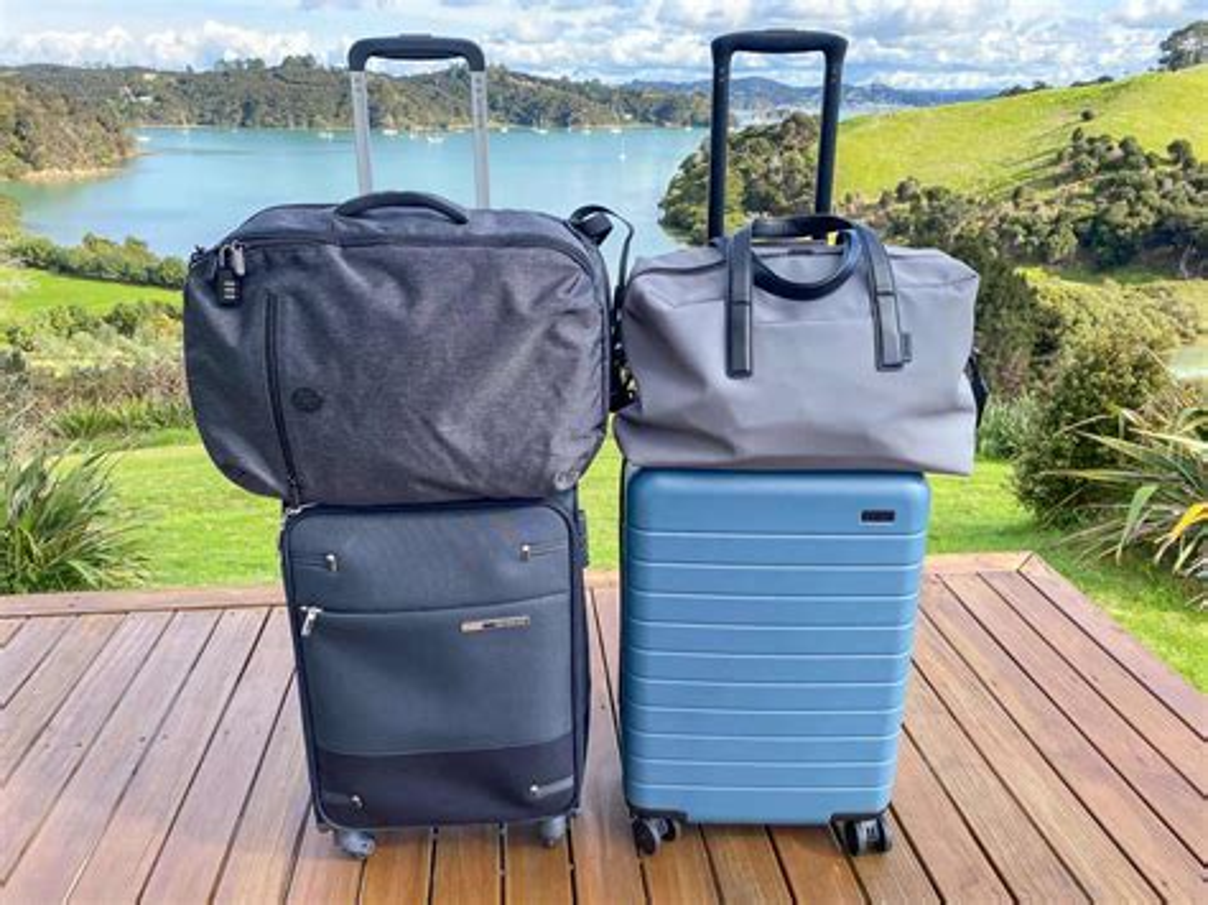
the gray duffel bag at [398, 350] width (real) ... 52 cm
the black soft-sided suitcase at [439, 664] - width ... 39 cm
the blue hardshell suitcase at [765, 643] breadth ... 39 cm
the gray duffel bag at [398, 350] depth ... 184 cm
